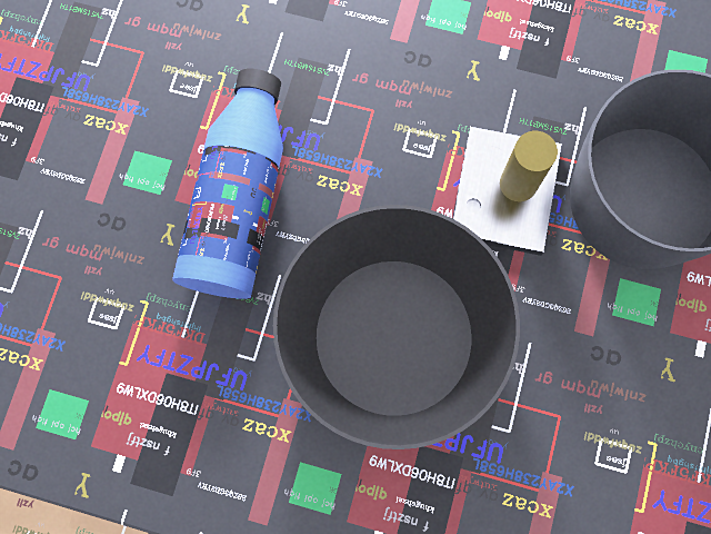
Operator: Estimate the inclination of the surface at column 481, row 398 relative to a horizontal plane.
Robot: About 77 deg.
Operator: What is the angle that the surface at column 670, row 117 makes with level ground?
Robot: About 83 deg.
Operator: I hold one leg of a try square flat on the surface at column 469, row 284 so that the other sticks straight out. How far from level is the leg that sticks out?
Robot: About 25 deg.
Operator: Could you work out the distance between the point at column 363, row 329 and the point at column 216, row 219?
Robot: About 12.2 cm.
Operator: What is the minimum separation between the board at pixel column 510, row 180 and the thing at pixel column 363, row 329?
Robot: About 1.8 cm.
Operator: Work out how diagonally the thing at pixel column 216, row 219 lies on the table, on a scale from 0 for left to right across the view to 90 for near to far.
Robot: About 79 deg.
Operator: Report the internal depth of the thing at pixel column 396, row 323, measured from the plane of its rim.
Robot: About 5.9 cm.
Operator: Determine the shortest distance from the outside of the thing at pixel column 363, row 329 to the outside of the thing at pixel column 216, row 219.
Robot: About 2.7 cm.
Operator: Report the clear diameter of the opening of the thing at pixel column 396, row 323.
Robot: About 14.2 cm.
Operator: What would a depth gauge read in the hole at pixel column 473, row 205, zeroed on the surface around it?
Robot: About 0.4 cm.
